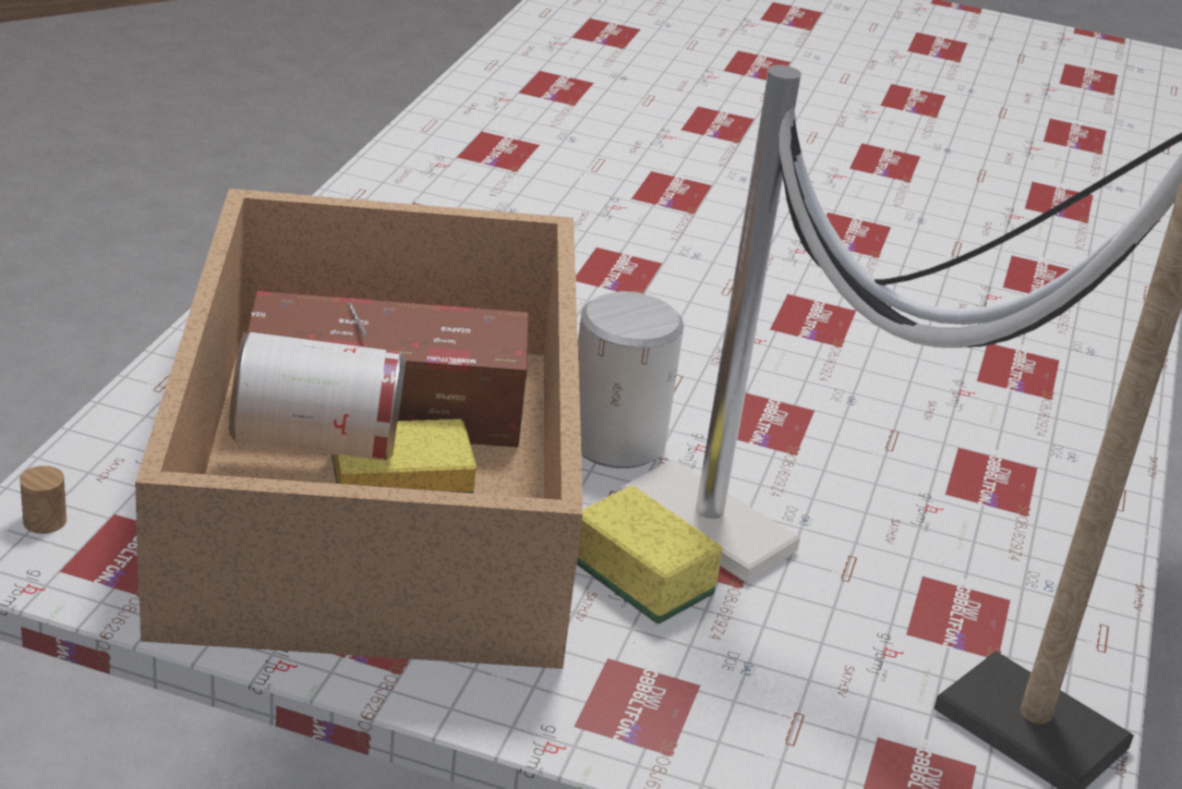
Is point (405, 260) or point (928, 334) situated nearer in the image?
point (928, 334)

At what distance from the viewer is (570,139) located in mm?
1806

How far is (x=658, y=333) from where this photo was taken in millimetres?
1290

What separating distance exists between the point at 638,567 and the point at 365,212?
14.72 inches

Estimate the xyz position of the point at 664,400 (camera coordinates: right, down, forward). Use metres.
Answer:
(0.052, 0.004, 1.319)

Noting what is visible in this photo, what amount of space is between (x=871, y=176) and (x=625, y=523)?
70.9cm

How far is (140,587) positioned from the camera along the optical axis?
110.6 centimetres

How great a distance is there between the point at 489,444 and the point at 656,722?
0.299 m

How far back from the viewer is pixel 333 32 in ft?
14.508

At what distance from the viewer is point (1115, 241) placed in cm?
98.2

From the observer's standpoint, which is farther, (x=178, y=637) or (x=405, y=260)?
(x=405, y=260)

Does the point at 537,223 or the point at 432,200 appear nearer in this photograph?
the point at 537,223

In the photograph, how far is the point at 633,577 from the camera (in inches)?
47.07

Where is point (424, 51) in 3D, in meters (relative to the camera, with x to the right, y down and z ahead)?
(-0.396, -0.815, 4.384)

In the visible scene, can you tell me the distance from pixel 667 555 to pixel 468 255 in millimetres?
333

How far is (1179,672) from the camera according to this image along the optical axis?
2711 mm

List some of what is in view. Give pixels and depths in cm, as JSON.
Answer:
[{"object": "can", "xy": [627, 377], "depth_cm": 129.3}]

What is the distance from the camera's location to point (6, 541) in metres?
1.197
